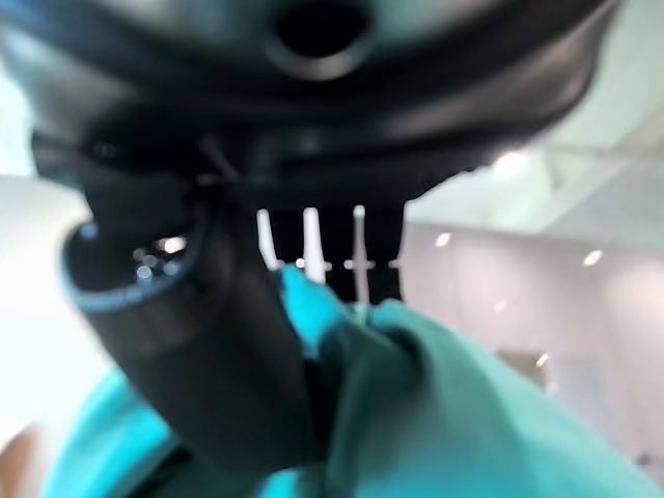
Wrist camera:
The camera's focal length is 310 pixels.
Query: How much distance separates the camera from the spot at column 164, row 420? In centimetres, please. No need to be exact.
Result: The camera is 7 cm from the spot at column 164, row 420.
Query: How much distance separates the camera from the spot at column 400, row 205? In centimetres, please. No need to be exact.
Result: The camera is 12 cm from the spot at column 400, row 205.
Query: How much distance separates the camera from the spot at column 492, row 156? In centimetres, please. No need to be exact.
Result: The camera is 7 cm from the spot at column 492, row 156.
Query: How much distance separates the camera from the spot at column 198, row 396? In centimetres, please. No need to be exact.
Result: The camera is 6 cm from the spot at column 198, row 396.
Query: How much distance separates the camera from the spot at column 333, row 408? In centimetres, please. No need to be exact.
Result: The camera is 8 cm from the spot at column 333, row 408.
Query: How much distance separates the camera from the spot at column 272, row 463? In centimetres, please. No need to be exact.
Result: The camera is 8 cm from the spot at column 272, row 463.
